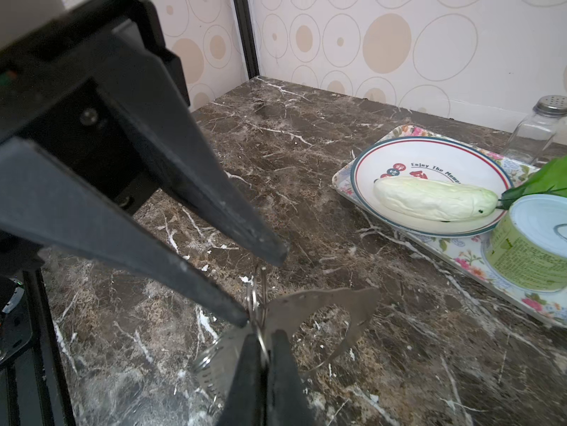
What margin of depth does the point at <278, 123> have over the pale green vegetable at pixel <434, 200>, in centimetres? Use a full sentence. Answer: The distance from the camera to the point at <278, 123> minus the distance to the pale green vegetable at pixel <434, 200> comes out to 25.9 cm.
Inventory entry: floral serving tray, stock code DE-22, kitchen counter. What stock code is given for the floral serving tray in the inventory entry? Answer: The stock code is DE-22.
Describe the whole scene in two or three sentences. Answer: A dark gripper reaches over a brown marble-patterned surface, with a shiny metal utensil between its jaws. To the right, a floral tray holds a plate with a pale vegetable-like item on it, along with a can. A clear shaker stands near the back, and the wall behind is covered in a circle pattern.
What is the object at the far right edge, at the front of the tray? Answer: It is a short can with a green label.
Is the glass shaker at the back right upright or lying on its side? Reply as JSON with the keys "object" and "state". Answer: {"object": "glass shaker", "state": "upright"}
